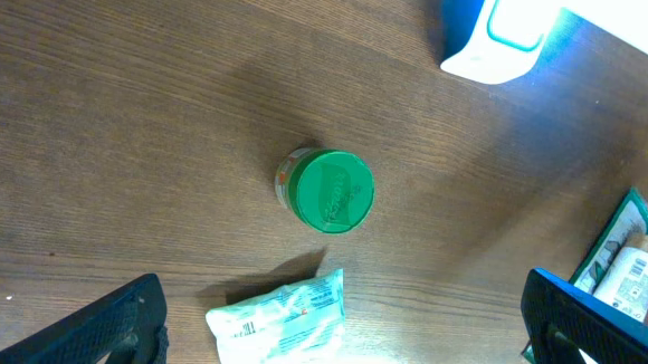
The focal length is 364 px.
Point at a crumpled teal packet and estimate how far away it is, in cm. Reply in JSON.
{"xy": [280, 316], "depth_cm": 32.8}
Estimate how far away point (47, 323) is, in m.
0.283
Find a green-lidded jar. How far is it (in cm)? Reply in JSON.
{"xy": [331, 190], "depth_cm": 28.0}
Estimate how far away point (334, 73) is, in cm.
36.0
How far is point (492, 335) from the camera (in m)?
0.468
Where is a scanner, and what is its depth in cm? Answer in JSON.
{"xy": [503, 18], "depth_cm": 35.1}
